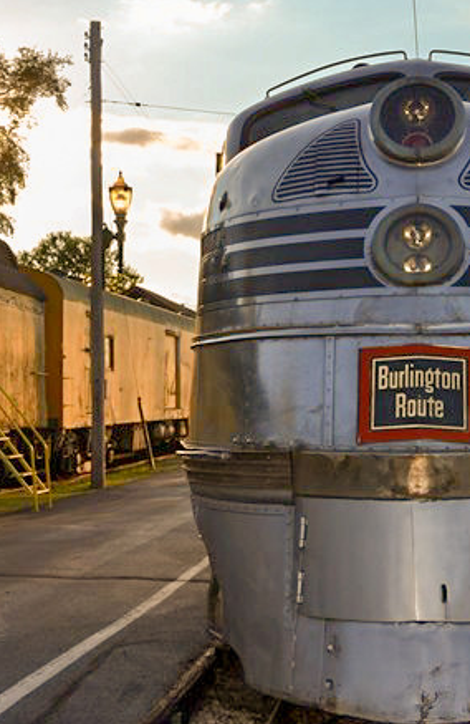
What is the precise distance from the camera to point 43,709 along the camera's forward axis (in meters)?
5.27

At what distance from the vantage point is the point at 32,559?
10065mm

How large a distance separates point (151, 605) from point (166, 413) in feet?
64.7

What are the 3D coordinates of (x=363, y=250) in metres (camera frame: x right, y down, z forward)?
(0.56, -0.48, 4.60)

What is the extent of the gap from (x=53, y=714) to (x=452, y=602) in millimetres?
2097

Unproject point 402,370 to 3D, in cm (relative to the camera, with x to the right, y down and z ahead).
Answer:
(70, 3, 443)

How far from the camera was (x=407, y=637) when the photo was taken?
4247mm

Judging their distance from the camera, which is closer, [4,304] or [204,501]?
[204,501]

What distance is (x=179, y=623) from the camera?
6995mm

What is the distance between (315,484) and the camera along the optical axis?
177 inches

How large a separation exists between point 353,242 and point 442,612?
161 centimetres

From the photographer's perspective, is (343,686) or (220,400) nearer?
(343,686)

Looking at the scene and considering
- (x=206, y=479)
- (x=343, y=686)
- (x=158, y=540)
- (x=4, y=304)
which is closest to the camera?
(x=343, y=686)

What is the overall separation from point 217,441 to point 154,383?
2106 centimetres

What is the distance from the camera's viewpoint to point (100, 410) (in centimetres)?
1871

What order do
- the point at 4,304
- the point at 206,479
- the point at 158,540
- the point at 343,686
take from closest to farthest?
the point at 343,686 < the point at 206,479 < the point at 158,540 < the point at 4,304

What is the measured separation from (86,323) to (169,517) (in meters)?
9.47

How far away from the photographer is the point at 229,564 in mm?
4971

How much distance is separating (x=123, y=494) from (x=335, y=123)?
12.3 meters

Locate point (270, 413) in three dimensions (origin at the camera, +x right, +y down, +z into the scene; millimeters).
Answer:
(163, 229, 4786)

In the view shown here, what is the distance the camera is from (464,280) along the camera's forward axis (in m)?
4.48

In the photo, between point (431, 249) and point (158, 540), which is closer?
point (431, 249)

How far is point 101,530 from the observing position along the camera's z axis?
1201 centimetres
